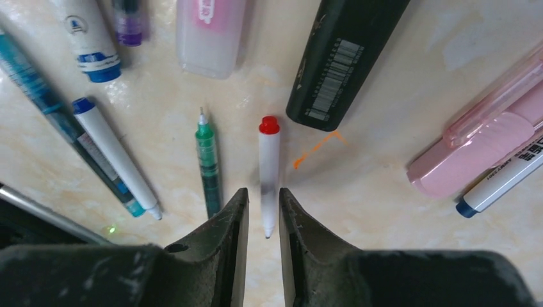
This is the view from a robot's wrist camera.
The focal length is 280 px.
Compared with the fingertips, the green pen @ (207, 167) sits off to the side by 1.1 inches left.
For the fingers to line up with the white pen @ (269, 166), the hand should shift 0.1 inches right.
In the photo, the pink highlighter @ (490, 150) is found to the right of the gripper.
The black marker @ (339, 57) sits 3.2 inches from the gripper's fingertips.
